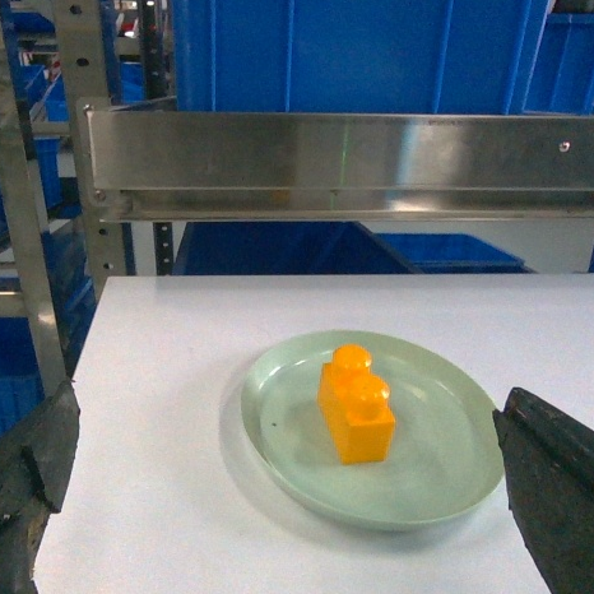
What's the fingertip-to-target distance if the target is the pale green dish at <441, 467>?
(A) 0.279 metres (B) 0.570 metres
(A)

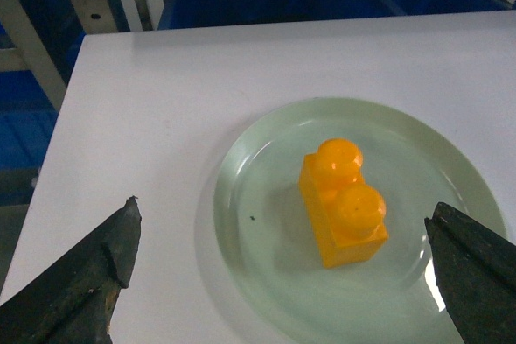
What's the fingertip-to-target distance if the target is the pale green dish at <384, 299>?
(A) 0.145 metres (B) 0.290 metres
(A)

